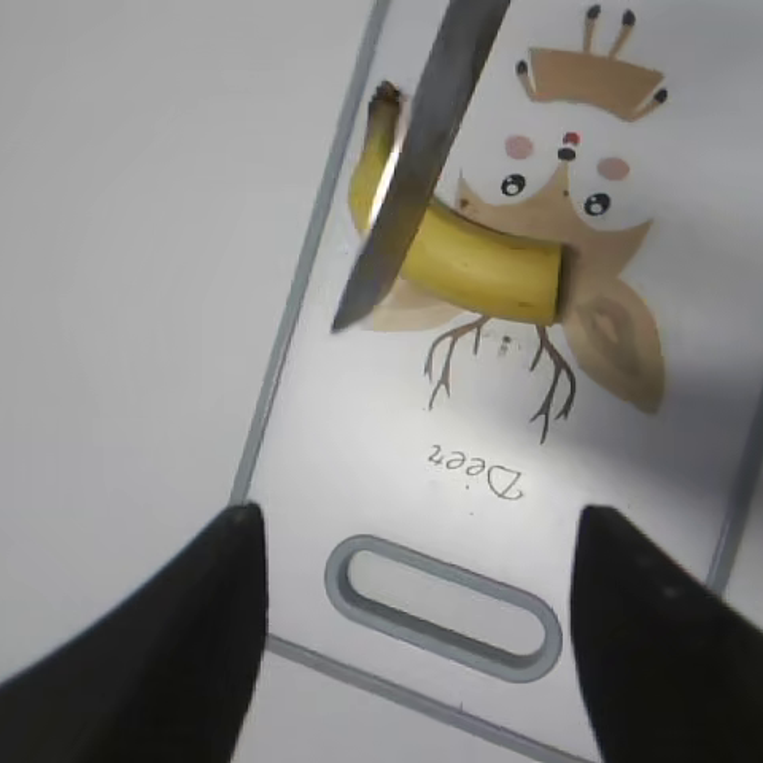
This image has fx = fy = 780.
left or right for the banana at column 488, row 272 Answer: Easy: right.
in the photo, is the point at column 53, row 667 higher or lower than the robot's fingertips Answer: In the photo, the point at column 53, row 667 appears lower than the robot's fingertips.
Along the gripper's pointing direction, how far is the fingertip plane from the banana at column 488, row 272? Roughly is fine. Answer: 20 cm.
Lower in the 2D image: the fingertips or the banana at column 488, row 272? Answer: In the 2D image, the fingertips appear lower than the banana at column 488, row 272.
